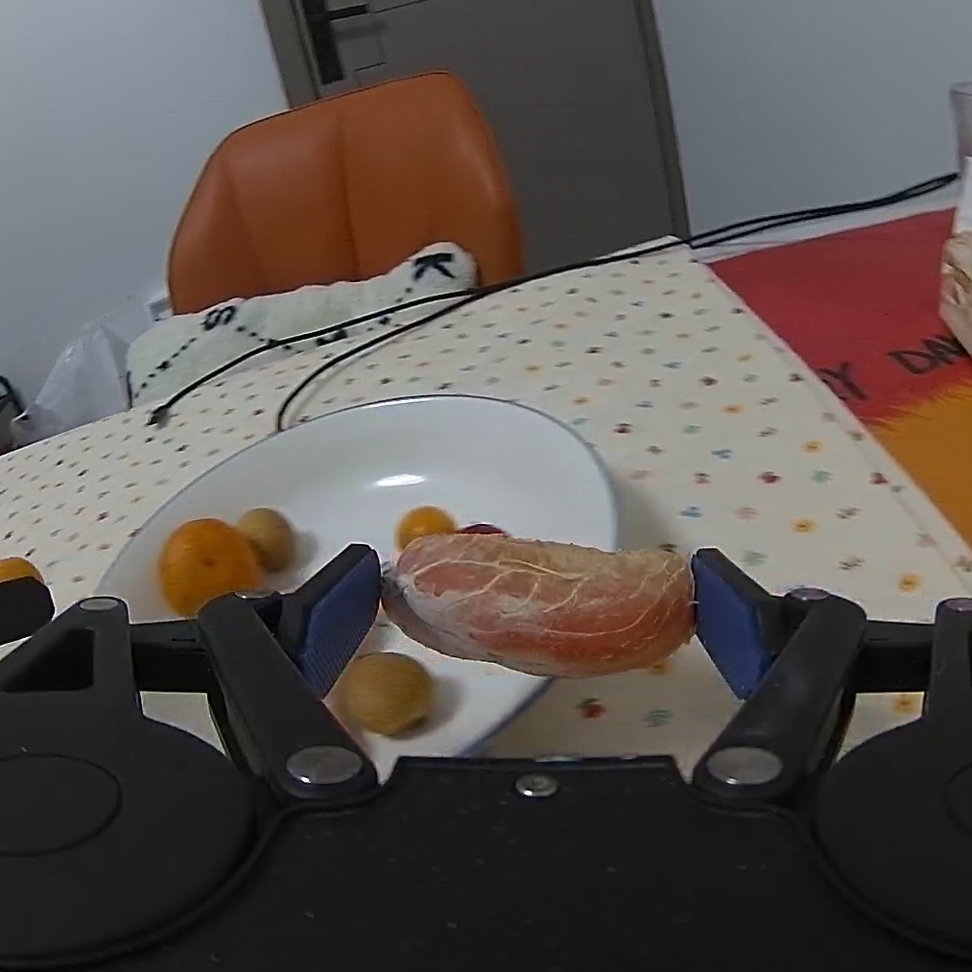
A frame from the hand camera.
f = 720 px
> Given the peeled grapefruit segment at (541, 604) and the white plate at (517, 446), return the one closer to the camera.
the peeled grapefruit segment
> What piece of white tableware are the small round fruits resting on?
Plate
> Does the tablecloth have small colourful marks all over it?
Yes, it does.
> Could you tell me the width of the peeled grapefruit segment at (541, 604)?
24 millimetres
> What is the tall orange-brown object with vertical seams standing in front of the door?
It is the backrest of a chair.
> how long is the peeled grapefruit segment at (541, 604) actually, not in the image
57 millimetres
